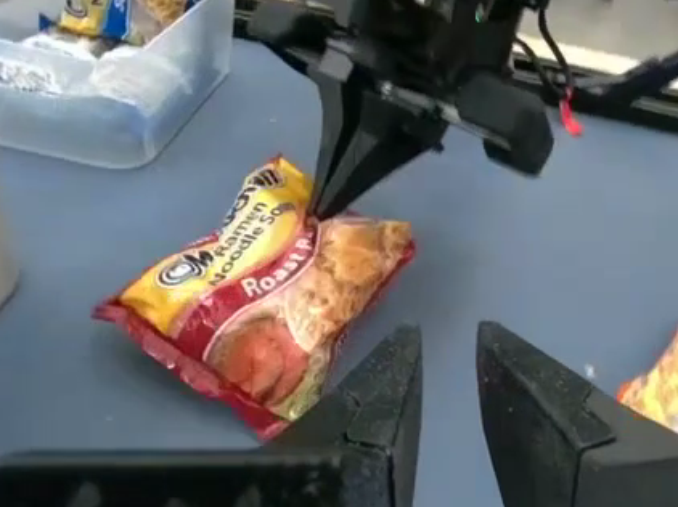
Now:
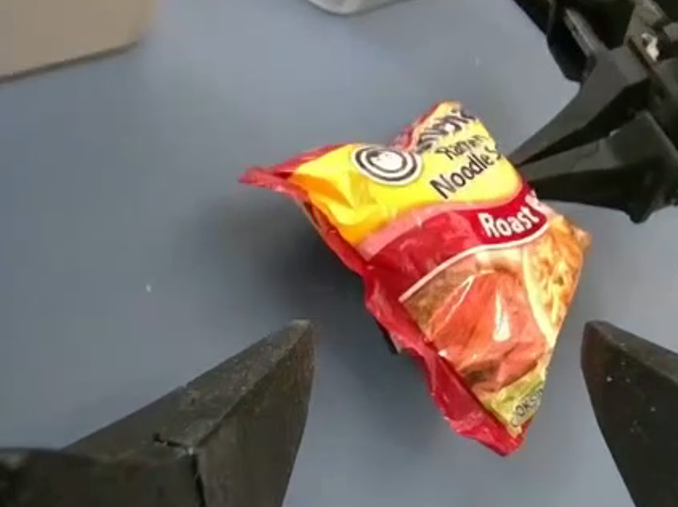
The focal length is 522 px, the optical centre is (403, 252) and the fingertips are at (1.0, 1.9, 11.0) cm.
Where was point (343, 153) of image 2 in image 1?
[150, 275]
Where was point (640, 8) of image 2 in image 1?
[323, 13]
